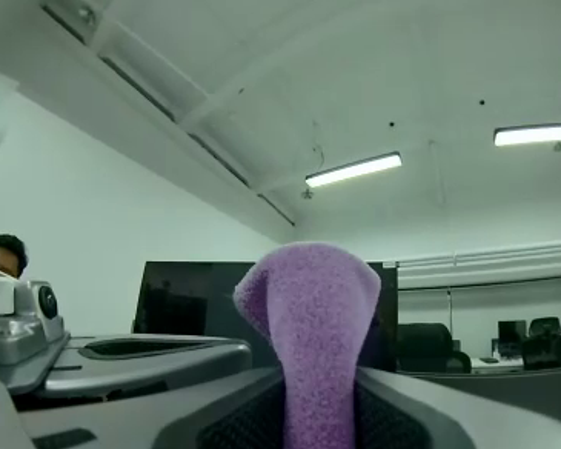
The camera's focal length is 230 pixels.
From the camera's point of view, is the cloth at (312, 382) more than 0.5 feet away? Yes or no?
no
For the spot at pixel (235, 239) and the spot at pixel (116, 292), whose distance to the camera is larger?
the spot at pixel (235, 239)
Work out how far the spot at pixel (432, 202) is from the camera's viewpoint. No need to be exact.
10 feet
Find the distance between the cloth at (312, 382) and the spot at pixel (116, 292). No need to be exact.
9 feet
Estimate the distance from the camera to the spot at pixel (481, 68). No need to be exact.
5 feet
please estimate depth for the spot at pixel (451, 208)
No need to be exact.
9 feet
